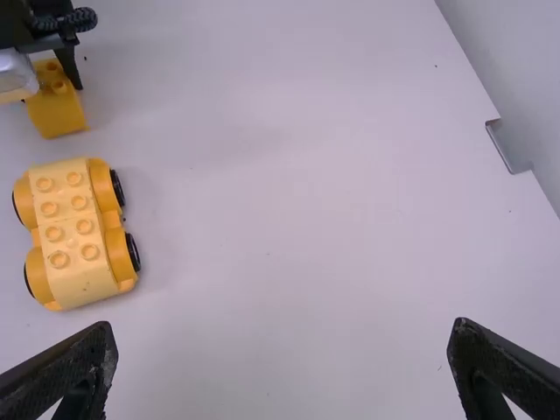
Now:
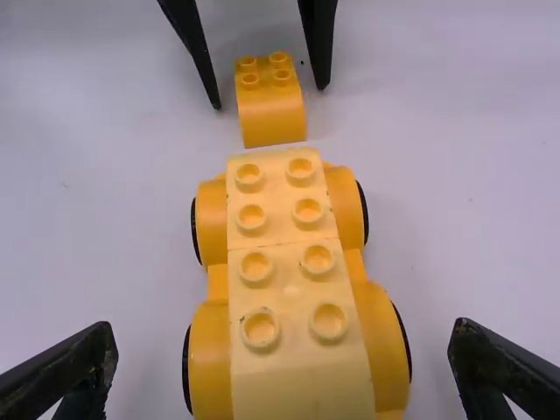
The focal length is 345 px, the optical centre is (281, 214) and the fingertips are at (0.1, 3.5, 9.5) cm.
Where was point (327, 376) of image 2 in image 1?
[91, 272]
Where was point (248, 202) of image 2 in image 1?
[45, 200]
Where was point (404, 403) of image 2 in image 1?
[133, 276]
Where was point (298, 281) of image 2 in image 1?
[75, 236]
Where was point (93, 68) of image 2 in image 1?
out of view
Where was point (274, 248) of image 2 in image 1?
[62, 221]
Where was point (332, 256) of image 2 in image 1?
[90, 223]
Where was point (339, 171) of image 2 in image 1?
[100, 168]
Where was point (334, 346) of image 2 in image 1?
[93, 261]
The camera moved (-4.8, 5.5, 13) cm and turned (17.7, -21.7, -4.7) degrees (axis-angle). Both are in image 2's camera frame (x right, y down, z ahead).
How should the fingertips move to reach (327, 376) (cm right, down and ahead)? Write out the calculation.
In image 1: (91, 272)
Lens distortion: small
Without the rotation = (91, 272) rotated by (-17.7, 21.7, 4.7) degrees = (221, 366)
Parallax in x = 221 - 327 = -106 px
Pixels from centre = 221 - 281 = -60 px
Depth = (focal length * move right - pixels from centre * move ahead) / parallax = (345 * (-4.8) - (-60) * 13) / (-106) = (-1656 - (-780)) / (-106) = -876 / (-106) = 8.3 cm
Right of the camera = (x - centre x) * depth / focal length = (327 - 281) * 8.3 / 345 = 1.1 cm
Down from the camera = (y - centre y) * depth / focal length = (376 - 214) * 8.3 / 345 = 3.9 cm
Offset = (right, down, depth) - fingertips = (1.1, 3.9, 8.3) - (0.1, 3.5, 9.5) = (1.0, 0.4, -1.2) cm
Between the fingers? yes
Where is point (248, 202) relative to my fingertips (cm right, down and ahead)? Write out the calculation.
In image 1: (45, 200)
Lens distortion: small
Without the rotation = (45, 200) rotated by (-17.7, 21.7, 4.7) degrees = (198, 291)
Parallax in y = 291 - 202 = 89 px
Pixels from centre = 291 - 214 = 77 px
Depth = (focal length * move down - pixels from centre * move ahead) / parallax = (345 * 5.5 - 77 * 13) / 89 = (1897.5 - 1001) / 89 = 896.5 / 89 = 10.1 cm
Right of the camera = (x - centre x) * depth / focal length = (248 - 281) * 10.1 / 345 = -1.0 cm
Down from the camera = (y - centre y) * depth / focal length = (202 - 214) * 10.1 / 345 = -0.4 cm
Offset = (right, down, depth) - fingertips = (-1.0, -0.4, 10.1) - (0.1, 3.5, 9.5) = (-1.1, -3.9, 0.6) cm
Between the fingers? no
